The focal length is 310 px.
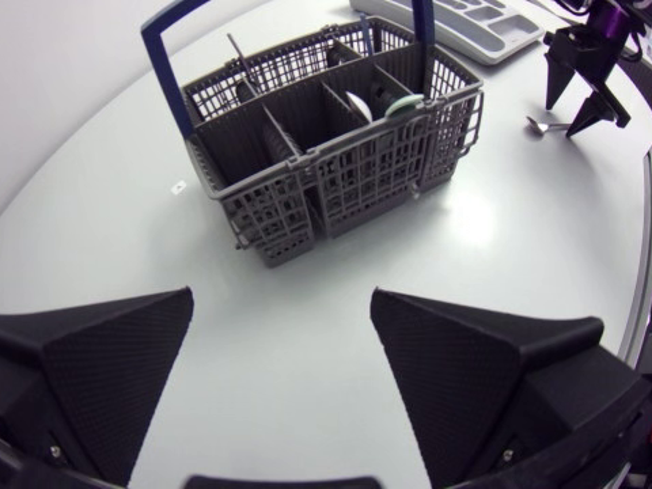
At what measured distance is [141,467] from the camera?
190mm

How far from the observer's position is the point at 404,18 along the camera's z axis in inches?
16.71

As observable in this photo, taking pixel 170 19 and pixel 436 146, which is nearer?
pixel 170 19

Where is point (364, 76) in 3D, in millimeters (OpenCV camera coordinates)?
(36, -137, 227)

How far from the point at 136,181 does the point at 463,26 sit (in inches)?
23.21

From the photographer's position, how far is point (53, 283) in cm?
28.5

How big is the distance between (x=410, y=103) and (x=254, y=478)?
11.65 inches

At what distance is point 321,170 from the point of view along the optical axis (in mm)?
193

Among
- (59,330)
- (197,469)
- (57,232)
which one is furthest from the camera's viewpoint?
(57,232)

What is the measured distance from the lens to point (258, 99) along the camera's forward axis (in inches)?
8.00

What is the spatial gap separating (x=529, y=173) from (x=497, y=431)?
333mm

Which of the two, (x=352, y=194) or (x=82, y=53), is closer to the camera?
(x=352, y=194)

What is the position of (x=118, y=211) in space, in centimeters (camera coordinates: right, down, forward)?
(-26.0, -3.9, 32.4)

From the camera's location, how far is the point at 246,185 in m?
0.167

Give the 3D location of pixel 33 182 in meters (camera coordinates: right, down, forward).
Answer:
(-0.571, -0.112, 0.392)

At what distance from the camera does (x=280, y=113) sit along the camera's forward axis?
222 mm

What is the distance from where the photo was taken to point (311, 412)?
0.703 ft

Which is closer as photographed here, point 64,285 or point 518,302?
point 518,302

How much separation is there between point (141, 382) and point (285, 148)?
175mm

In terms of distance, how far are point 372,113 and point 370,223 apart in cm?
10.0

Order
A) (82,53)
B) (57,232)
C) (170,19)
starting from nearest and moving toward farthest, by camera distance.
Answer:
(170,19) → (57,232) → (82,53)

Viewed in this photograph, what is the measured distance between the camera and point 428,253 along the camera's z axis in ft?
0.865

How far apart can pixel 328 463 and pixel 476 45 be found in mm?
536
